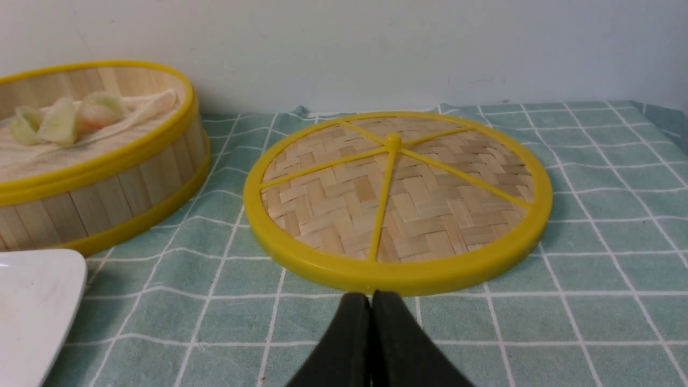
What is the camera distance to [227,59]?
538 mm

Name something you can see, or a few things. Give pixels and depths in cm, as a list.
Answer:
- lid (398, 203): 36.4 cm
- basket (107, 183): 36.1 cm

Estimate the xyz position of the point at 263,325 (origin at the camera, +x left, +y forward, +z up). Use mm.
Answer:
(57, 308, -78)

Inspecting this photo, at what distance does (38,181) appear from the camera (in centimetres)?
33.6

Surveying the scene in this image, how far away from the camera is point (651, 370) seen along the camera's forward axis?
268mm

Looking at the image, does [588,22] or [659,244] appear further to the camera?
[588,22]

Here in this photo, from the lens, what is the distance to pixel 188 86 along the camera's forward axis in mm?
460

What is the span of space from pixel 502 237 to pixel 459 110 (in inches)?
9.95

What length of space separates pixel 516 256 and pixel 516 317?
1.83 inches

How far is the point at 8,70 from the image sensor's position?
0.548 meters

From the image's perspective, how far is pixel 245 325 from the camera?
309 millimetres

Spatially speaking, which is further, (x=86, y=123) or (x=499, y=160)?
(x=86, y=123)

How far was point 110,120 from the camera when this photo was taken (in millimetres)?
489

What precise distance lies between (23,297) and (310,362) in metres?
0.328

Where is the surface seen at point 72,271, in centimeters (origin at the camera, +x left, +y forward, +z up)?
(18.7, 32.5, -4.6)

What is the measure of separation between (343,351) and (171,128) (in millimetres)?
356

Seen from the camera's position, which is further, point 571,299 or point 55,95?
point 55,95

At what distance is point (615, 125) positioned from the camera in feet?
1.669
